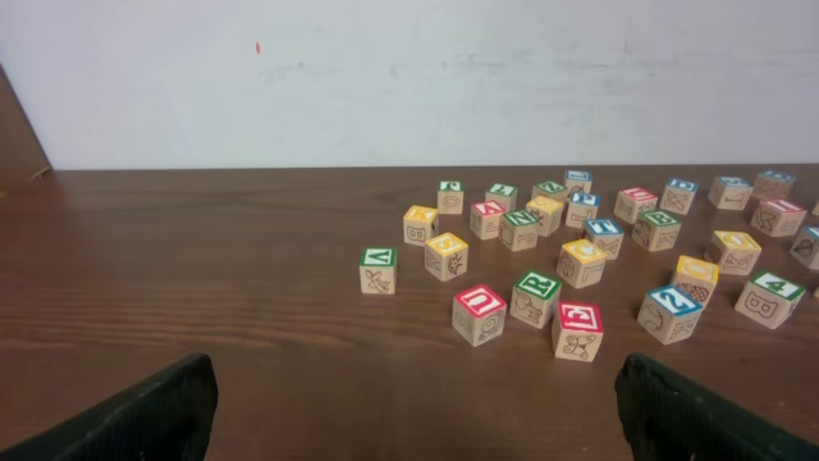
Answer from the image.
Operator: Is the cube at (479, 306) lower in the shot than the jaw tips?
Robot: no
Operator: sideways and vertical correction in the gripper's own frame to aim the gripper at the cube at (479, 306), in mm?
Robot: 50 to the right, 116 down
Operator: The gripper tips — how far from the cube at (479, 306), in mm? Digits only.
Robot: 224
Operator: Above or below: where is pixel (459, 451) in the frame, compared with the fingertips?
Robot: below
